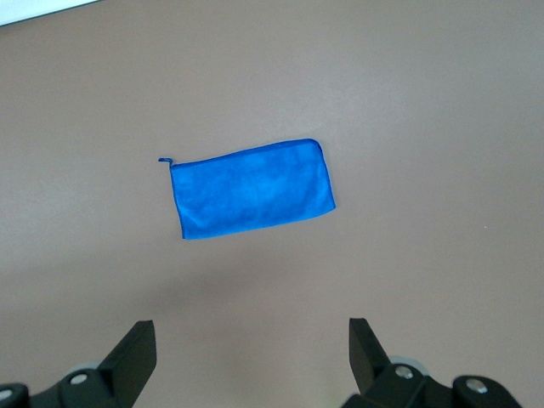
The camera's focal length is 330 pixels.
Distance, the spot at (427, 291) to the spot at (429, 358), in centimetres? approximately 14.2 centimetres
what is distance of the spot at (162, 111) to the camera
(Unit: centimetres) approximately 61.0 centimetres
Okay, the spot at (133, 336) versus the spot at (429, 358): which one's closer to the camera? the spot at (133, 336)
